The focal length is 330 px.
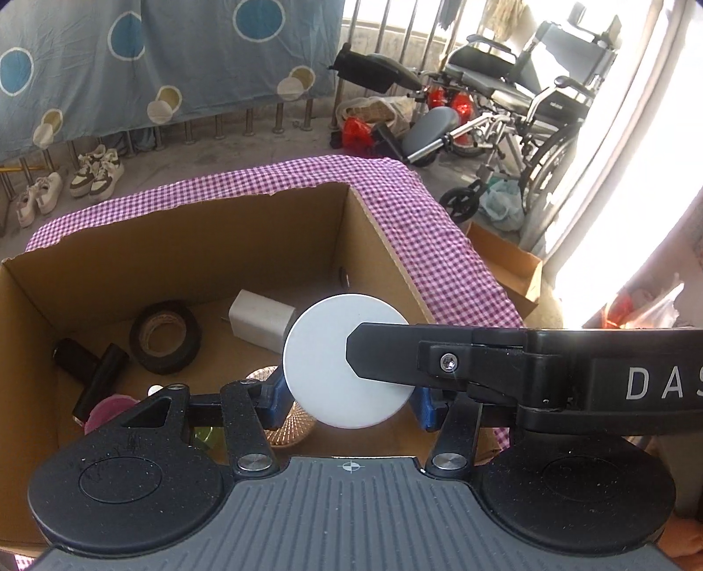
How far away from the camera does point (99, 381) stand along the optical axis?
0.610 ft

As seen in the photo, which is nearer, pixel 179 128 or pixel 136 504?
pixel 136 504

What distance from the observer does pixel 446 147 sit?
867 mm

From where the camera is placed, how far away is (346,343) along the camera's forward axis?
10.4 cm

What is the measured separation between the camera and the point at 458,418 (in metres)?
0.08

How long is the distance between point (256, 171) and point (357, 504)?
425mm

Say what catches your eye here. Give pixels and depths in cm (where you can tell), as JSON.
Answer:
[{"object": "pink lid", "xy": [110, 412]}, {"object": "hanging blue sheet", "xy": [154, 57], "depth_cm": 83.1}, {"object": "black tape roll", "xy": [166, 336], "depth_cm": 23.6}, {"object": "wheelchair", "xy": [527, 110], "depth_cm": 83.2}, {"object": "copper wire basket", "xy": [290, 422]}, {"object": "white block", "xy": [260, 319], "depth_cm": 22.9}]

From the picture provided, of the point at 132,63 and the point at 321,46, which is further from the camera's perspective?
the point at 321,46

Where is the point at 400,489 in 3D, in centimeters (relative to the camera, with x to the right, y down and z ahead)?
(0.9, 3.8, 5.4)

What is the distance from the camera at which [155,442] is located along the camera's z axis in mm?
60

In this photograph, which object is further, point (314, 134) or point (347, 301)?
point (314, 134)

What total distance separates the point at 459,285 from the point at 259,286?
0.20m

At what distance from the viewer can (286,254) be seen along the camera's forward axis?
0.27 metres

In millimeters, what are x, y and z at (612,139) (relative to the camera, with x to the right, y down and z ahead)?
(770, -446, 673)

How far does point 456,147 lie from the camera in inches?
56.94

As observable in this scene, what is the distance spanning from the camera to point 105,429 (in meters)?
0.06

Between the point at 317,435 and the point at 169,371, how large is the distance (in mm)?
125

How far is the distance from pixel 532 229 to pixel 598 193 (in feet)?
1.01
